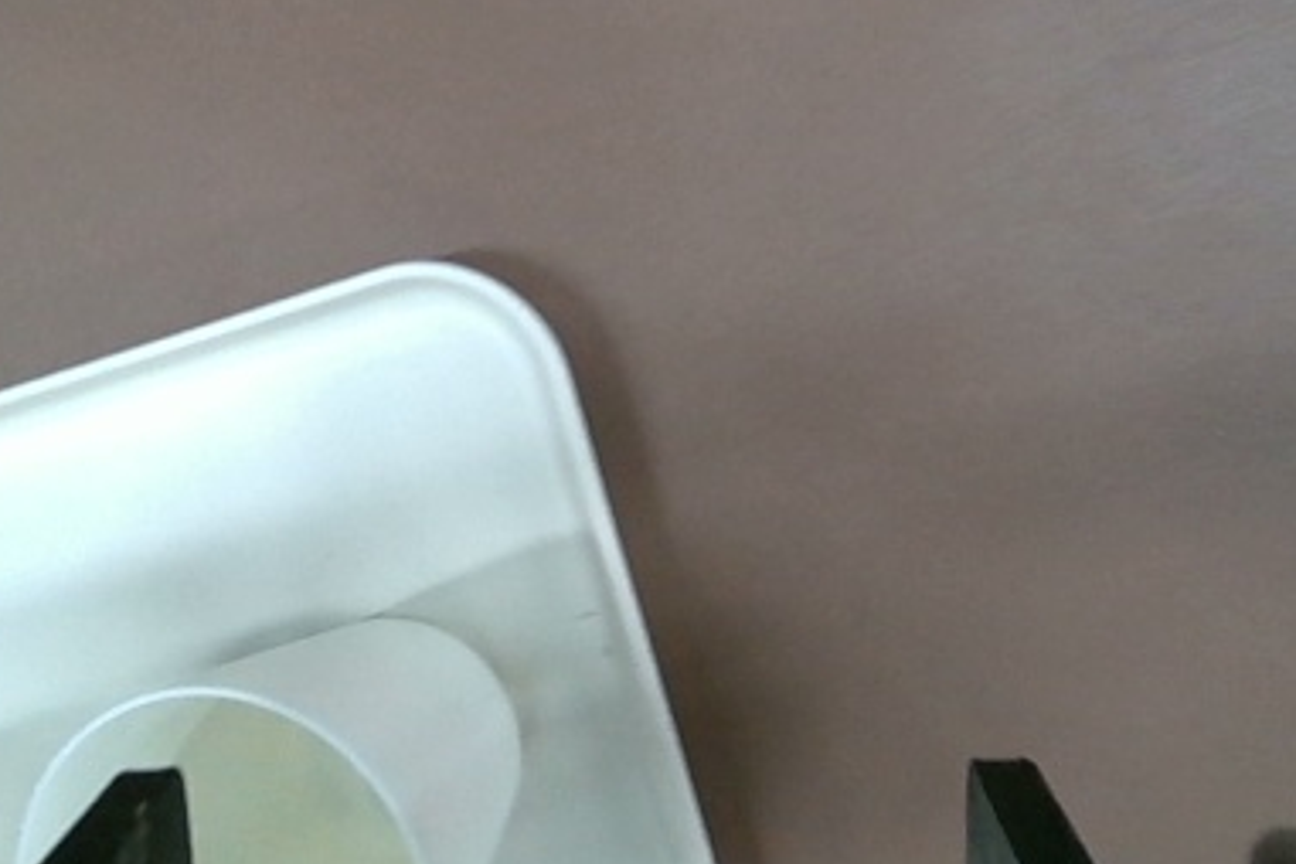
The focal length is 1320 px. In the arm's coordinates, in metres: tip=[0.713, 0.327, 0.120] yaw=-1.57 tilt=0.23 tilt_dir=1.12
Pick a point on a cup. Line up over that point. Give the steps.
Cup: pixel (389, 760)
Going straight down, the gripper lands at: (728, 573)
Error right in the picture ≈ -0.043 m
Error up in the picture ≈ -0.014 m
Picture right, in the arm's axes = (cos(yaw), sin(yaw)) = (cos(-1.57), sin(-1.57)) = (0.001, -1.000)
Picture up, in the arm's axes = (-sin(yaw), cos(yaw)) = (1.000, 0.001)
Move = error right * picture right + error up * picture up = -0.043 * (0.001, -1.000) + (-0.014) * (1.000, 0.001) = (-0.014, 0.043) m
Target = tip + move = (0.713, 0.327) + (-0.014, 0.043) = (0.699, 0.370) m
Distance to move = sqrt((-0.014)^2 + 0.043^2) = 0.045 m
Lined up before the move (within 0.02 m)? 0.045 >= 0.02, so no
